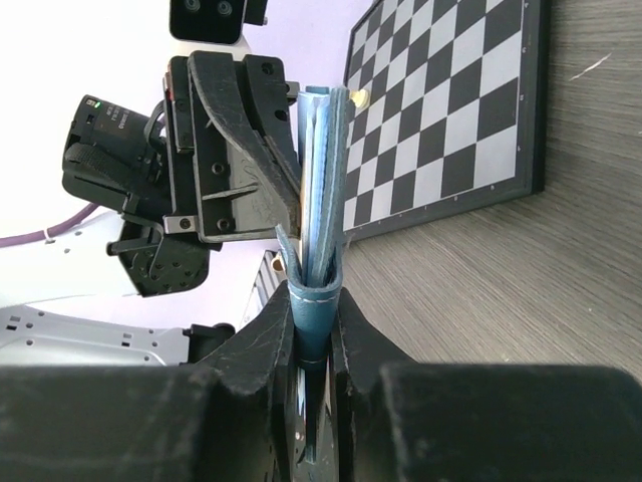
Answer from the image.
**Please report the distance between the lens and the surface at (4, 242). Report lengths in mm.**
around 352 mm

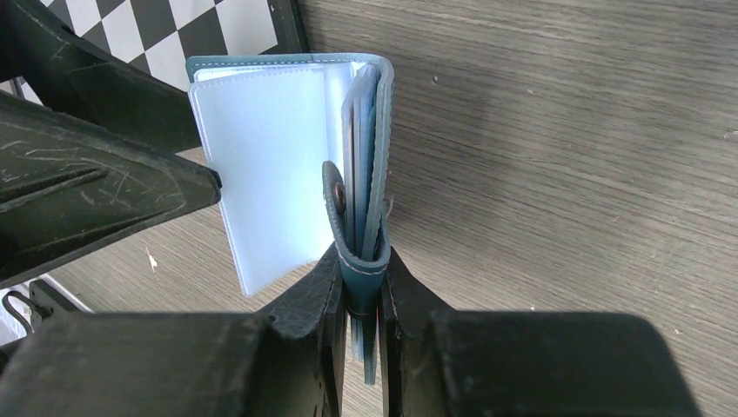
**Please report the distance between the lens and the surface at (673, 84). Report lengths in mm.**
around 143 mm

